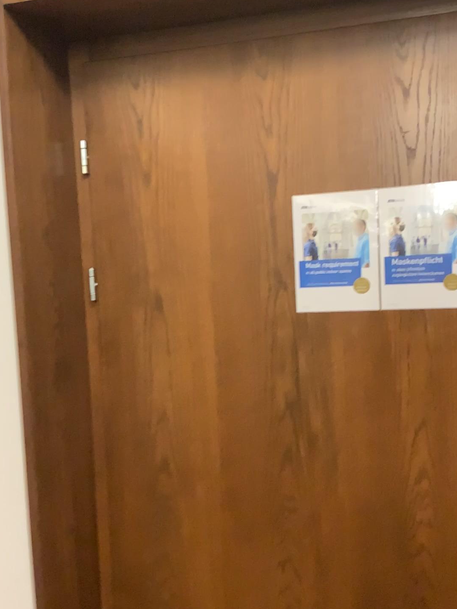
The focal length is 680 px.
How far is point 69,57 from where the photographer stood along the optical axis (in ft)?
5.97

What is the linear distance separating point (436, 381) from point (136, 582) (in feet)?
3.33

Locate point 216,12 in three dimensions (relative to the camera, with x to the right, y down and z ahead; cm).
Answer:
(-3, -73, 169)

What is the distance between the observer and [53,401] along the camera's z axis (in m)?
1.79

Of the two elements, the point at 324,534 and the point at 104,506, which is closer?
the point at 324,534

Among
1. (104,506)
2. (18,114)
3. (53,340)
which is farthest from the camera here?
(104,506)

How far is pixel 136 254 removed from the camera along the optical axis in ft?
6.16

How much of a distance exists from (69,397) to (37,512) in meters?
0.30

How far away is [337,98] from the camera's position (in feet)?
5.45

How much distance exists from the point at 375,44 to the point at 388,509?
1.16 m

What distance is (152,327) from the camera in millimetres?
1850

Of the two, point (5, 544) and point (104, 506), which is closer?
point (5, 544)

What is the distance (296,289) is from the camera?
1.73 m

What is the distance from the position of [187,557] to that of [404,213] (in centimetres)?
110

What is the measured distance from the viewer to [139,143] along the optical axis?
1828 mm

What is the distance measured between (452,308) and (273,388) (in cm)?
49

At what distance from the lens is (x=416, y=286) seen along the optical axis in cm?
163

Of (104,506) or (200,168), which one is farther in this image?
(104,506)

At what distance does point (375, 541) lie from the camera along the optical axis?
1.72 metres

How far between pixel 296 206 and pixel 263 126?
219mm

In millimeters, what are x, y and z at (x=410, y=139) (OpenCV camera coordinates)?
(439, -397, 1618)

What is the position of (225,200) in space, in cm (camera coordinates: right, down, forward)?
(-1, -27, 176)

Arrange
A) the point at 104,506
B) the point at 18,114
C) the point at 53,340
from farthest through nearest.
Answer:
the point at 104,506 > the point at 53,340 > the point at 18,114
